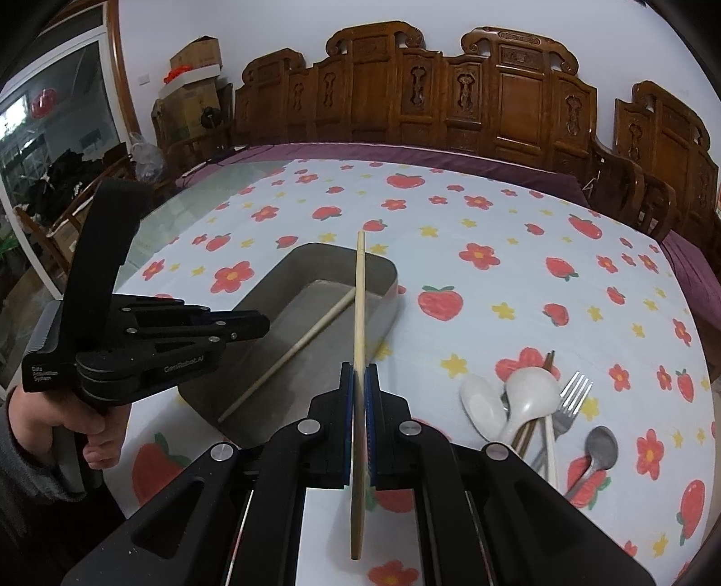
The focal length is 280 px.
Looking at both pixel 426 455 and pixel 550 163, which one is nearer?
pixel 426 455

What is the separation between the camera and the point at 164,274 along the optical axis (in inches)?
15.73

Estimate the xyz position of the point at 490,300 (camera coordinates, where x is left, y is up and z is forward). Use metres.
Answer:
(-0.146, -0.007, 0.289)

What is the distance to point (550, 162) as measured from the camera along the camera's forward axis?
86.9cm

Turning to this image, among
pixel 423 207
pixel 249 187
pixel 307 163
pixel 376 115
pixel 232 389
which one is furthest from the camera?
pixel 376 115

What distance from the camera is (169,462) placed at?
17.9 cm

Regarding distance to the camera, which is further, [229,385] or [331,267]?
[331,267]

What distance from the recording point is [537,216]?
0.420 metres

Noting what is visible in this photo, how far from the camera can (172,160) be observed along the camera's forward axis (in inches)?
52.15

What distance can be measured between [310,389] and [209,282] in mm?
241

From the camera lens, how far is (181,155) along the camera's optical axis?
4.461 ft

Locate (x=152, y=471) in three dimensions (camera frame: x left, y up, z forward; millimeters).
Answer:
(201, -169, 168)

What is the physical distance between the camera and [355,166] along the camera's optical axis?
2.114 feet

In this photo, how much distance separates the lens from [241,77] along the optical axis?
4.557 ft

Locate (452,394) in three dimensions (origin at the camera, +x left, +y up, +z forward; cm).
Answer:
(-7.9, -8.6, 21.7)

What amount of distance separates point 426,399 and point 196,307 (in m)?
0.201

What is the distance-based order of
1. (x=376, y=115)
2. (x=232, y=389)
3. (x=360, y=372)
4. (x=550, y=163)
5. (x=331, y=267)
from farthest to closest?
(x=376, y=115), (x=550, y=163), (x=331, y=267), (x=232, y=389), (x=360, y=372)

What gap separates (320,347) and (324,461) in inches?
7.86

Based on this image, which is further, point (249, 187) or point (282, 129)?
point (282, 129)

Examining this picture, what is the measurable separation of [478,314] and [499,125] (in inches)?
42.56

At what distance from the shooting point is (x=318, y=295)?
12.47 inches

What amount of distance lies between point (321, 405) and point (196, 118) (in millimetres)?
2084

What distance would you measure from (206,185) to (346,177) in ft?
1.588
